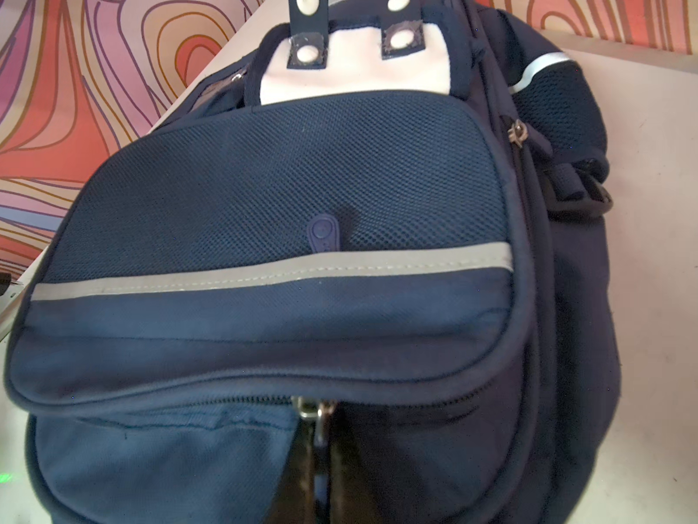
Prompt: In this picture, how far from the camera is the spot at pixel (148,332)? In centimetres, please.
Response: 11.1

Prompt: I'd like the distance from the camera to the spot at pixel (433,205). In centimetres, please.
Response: 10.9

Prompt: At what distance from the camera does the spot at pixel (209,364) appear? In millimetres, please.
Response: 98

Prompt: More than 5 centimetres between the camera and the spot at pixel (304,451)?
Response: yes

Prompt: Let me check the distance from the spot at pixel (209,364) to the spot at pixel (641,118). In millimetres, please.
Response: 331

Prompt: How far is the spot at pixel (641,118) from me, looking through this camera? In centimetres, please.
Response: 23.8

